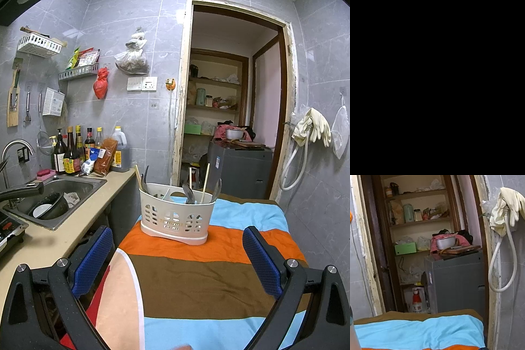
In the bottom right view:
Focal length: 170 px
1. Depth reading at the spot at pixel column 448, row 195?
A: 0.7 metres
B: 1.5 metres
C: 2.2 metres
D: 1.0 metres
C
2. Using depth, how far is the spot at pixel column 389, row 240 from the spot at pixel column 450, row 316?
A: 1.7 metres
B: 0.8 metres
A
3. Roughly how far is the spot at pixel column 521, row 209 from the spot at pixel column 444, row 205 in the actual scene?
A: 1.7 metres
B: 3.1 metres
A
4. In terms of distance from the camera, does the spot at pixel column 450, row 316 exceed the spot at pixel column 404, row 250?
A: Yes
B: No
B
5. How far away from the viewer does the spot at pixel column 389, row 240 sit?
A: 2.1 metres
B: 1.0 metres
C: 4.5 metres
A
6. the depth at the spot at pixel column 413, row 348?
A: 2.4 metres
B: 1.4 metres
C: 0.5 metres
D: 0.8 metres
C
